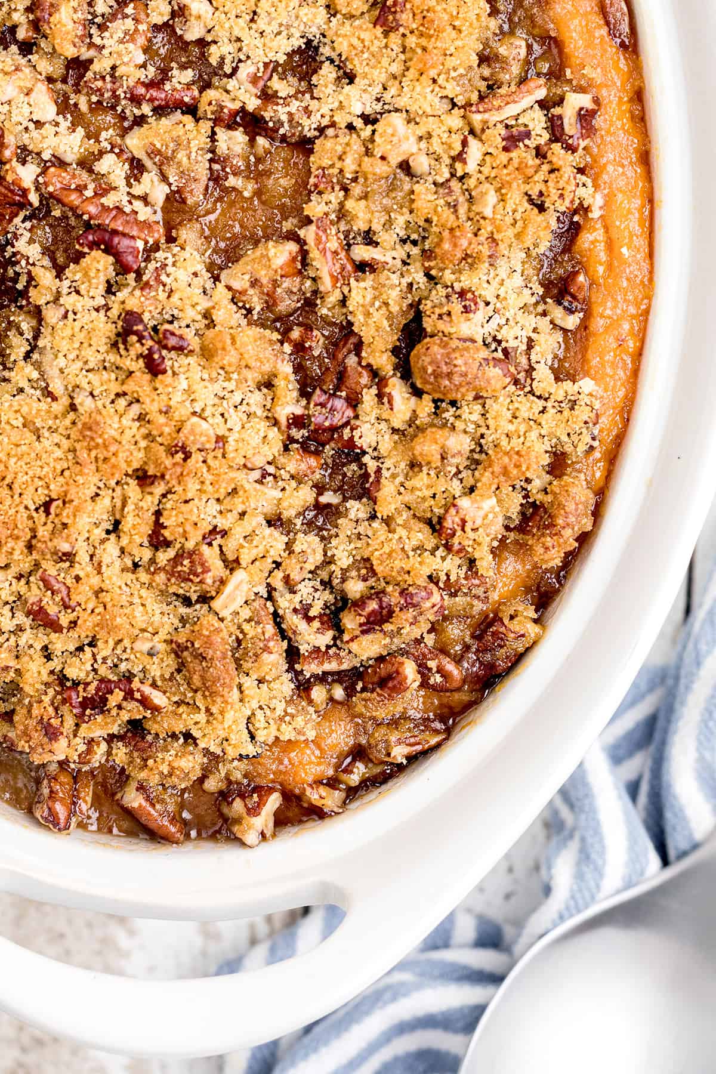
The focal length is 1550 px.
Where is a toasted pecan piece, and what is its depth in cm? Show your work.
Position in the image: (93, 203)
Endpoints: (43, 172), (159, 241)
Size in the image = √((159 − 43)² + (241 − 172)²) = 135 px
Real size ≈ 2.9 cm
Distance from the camera = focal length × real size / size in the image = 1550 × 2.9 / 135 = 33.3 cm
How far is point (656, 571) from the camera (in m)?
0.35
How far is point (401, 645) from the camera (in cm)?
34.9
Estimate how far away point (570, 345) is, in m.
0.34
